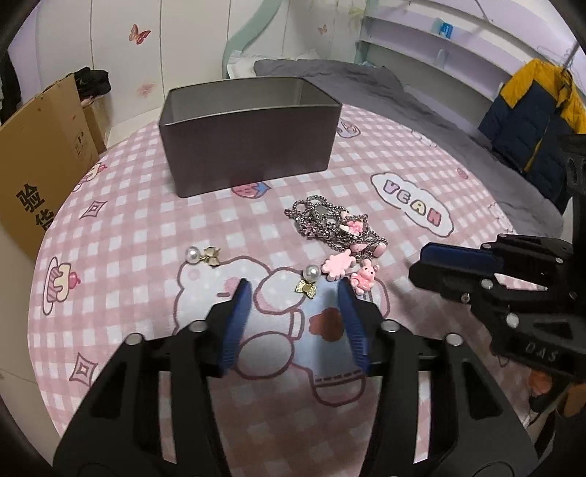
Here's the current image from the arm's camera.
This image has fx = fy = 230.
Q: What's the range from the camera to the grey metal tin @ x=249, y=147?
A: 15.9 centimetres
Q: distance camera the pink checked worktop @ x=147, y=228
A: 14.5 centimetres
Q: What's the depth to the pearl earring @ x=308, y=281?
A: 13.4 centimetres
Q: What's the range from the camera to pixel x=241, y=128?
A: 14.4 centimetres
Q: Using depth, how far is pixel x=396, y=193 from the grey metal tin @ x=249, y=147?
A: 14.1 centimetres
